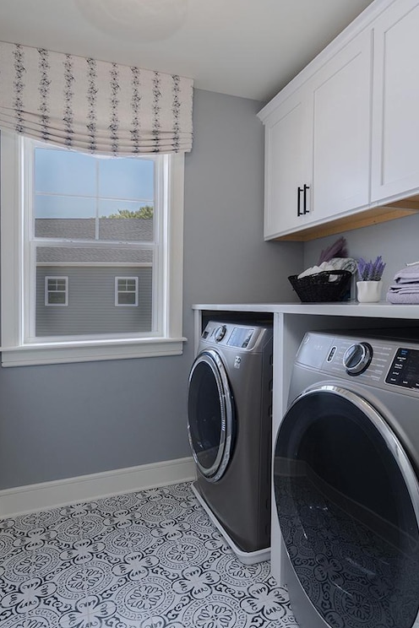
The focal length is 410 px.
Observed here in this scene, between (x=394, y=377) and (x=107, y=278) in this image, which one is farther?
(x=107, y=278)

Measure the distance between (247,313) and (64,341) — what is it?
3.48ft

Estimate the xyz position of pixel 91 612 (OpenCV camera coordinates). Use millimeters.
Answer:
(-410, 1044, 1423)

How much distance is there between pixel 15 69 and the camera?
2.11 meters

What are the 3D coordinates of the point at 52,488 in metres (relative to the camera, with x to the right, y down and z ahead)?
(-0.83, 0.93, 2.20)

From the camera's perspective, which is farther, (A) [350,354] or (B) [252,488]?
(B) [252,488]

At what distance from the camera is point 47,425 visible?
7.28 ft

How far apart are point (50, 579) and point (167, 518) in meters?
0.59

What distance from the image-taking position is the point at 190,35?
1.99m

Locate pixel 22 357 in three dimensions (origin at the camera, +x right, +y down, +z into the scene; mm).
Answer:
(-965, 227, 2155)

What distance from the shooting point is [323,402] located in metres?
1.05

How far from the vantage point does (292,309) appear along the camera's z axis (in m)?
1.39

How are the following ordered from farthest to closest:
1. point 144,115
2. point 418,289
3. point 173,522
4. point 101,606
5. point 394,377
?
point 144,115
point 173,522
point 101,606
point 418,289
point 394,377

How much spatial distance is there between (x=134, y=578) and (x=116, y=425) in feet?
2.92

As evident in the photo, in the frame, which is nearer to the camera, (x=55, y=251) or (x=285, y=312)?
(x=285, y=312)

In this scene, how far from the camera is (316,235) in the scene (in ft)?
8.47

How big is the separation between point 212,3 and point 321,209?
997mm

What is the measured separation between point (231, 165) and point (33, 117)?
3.68 feet

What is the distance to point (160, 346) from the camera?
2428mm

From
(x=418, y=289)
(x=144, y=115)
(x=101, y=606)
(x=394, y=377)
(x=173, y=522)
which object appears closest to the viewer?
(x=394, y=377)

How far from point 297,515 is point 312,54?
7.13 feet

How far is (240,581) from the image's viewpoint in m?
1.55

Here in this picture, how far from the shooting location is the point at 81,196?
236cm
